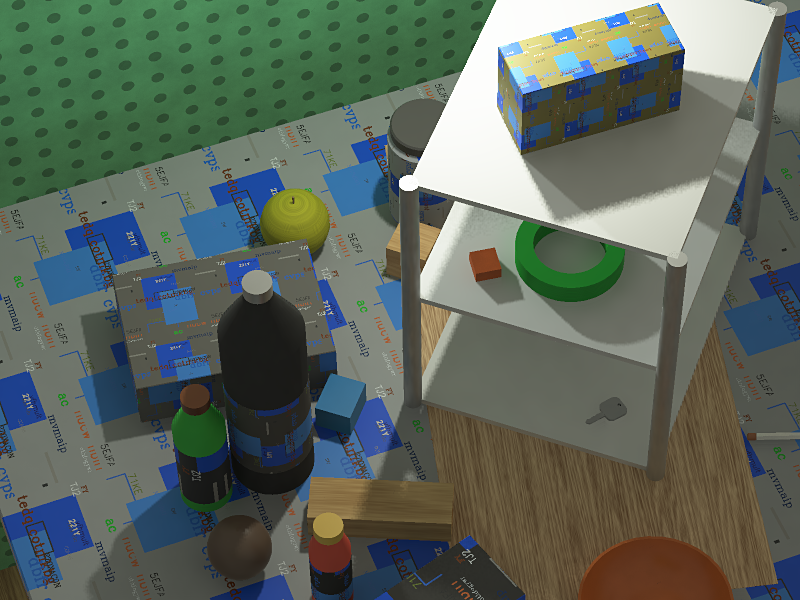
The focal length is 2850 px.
* **depth to the box seen at (190,313) (m):** 3.06
* **the block seen at (485,264) depth estimate (m):** 2.92
* **pixel (749,104) or pixel (557,187) farther away:** pixel (749,104)
* **camera depth of pixel (560,362) (m):** 3.08
* **point-to-point distance the block seen at (485,264)–the box seen at (190,313) (m):** 0.35
* **camera-to-pixel (434,406) distance (m):** 3.06
